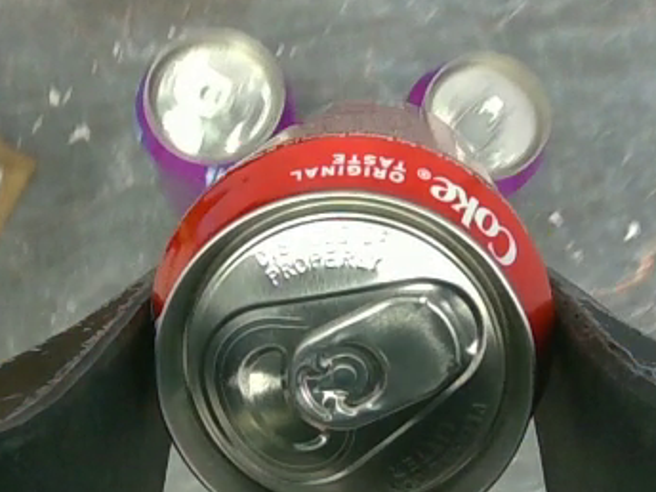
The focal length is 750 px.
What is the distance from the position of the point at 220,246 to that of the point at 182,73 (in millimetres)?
203

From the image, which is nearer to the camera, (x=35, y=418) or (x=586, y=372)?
(x=35, y=418)

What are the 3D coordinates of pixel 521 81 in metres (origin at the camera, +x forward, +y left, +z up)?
(0.309, -0.082, 0.070)

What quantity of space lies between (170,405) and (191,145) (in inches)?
7.40

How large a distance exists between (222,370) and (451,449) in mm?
35

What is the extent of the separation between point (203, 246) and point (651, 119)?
0.405 m

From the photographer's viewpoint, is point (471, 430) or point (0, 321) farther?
point (0, 321)

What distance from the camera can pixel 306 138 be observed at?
0.114 meters

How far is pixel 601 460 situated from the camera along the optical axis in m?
0.099

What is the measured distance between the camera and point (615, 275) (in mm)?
420

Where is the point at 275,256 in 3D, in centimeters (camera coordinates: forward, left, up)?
(10.5, 0.7, -0.1)

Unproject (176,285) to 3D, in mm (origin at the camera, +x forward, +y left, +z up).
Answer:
(108, 22, -6)

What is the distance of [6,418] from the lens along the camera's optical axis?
0.079m

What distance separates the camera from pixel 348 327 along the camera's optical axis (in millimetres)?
105

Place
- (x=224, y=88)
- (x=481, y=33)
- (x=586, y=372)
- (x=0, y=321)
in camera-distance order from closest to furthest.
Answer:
(x=586, y=372) → (x=224, y=88) → (x=0, y=321) → (x=481, y=33)

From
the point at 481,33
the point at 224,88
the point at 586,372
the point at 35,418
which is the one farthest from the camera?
the point at 481,33

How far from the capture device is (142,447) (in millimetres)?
115

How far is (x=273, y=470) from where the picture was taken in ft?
0.370

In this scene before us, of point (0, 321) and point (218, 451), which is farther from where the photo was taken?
point (0, 321)

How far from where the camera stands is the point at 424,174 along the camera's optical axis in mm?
108

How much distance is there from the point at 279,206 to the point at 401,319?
0.023 m

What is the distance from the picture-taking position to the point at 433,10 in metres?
0.436

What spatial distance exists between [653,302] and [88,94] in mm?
335
